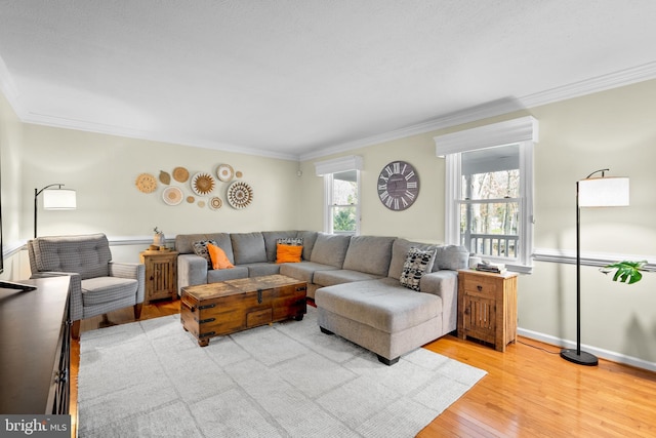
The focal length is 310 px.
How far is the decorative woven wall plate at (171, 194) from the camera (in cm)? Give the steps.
Edges: (161, 196), (183, 196)
Real size: about 33.1 cm
Size in pixels = 183 - 161 = 22 px
Depth = focal length * real size / size in pixels = 310 * 33.1 / 22 = 466.4 cm
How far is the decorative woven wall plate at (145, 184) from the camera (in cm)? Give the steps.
Edges: (134, 183), (158, 183)
Real size: about 33.7 cm
Size in pixels = 158 - 134 = 24 px
Depth = focal length * real size / size in pixels = 310 * 33.7 / 24 = 435.3 cm
